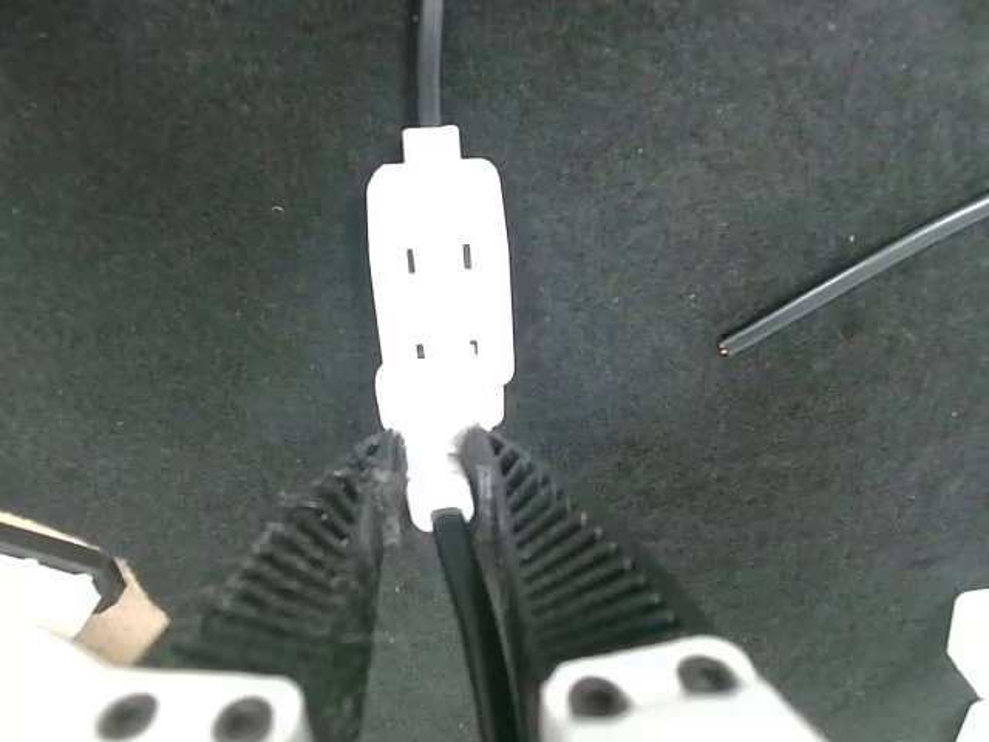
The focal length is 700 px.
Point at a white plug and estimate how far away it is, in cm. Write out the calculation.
Location: (438, 235)
Opposite edges: (432, 128), (452, 508)
Span in the image = sqrt((452 - 432)^2 + (508 - 128)^2) = 381 px
Real span ≈ 7.7 cm
Distance = focal length * real span / span in the image = 700 * 7.7 / 381 = 14.1 cm
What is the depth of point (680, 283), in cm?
17.0
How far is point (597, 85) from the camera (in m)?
0.150
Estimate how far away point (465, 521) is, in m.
0.126
